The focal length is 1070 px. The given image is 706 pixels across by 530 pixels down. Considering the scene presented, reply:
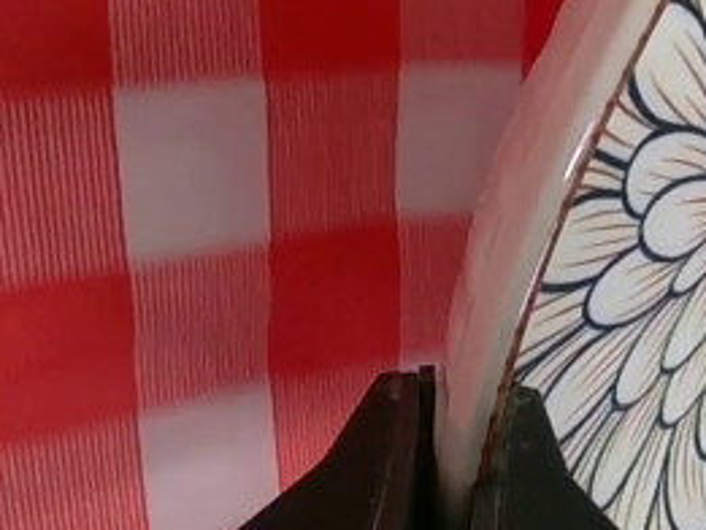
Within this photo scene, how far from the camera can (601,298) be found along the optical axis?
0.170 meters

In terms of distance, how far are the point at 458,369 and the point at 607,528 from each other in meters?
0.030

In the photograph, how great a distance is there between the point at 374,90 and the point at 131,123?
0.156 ft

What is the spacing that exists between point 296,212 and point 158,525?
7.0 centimetres

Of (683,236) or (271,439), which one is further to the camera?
(271,439)

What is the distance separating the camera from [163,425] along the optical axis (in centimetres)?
21.3

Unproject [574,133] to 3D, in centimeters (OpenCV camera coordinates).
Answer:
(2.1, -1.3, 10.1)

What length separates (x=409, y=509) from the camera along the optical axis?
9.8cm

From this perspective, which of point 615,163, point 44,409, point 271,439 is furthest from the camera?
point 271,439

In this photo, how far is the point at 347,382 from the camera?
0.754 ft

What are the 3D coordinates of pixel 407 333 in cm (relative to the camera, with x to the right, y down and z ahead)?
(1.2, 1.5, 23.3)

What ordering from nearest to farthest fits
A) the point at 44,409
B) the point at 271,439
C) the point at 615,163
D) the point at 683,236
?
the point at 615,163, the point at 683,236, the point at 44,409, the point at 271,439

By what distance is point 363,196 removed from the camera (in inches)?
8.51

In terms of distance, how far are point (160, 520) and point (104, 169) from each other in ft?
0.243

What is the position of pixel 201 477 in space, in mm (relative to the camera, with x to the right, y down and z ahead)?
(-30, 43, 221)

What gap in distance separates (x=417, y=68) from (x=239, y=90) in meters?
0.037

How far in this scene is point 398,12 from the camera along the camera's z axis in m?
0.208

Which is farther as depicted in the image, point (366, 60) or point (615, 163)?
point (366, 60)

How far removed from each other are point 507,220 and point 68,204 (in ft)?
0.341

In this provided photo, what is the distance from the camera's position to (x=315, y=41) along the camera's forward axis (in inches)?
7.94

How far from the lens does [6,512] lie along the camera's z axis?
20.4cm

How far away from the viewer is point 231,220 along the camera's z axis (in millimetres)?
205

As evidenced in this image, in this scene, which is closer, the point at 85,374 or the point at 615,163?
the point at 615,163
